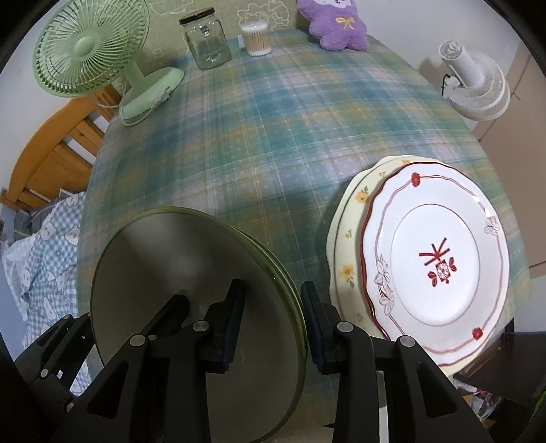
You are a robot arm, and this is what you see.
Tell me how far into the scene pixel 303,124 sits, measured from the camera. Round it. Answer: 25 cm
Please report the distance between the lens and pixel 268,332. Round it. Answer: 11 cm
Looking at this photo, is pixel 223,137 or pixel 159,244 farther from where the picture was taken? Answer: pixel 223,137
what is distance of pixel 215,261 to the camera
Round it. Answer: 12 cm
Please give distance of pixel 303,124 from pixel 268,332. Round it. Answer: 24 cm
Along the viewing direction, how far away is pixel 227,115? Round it. Answer: 27 cm
how far away is pixel 325,93 from the camera in this shot
Round it. Answer: 27 cm
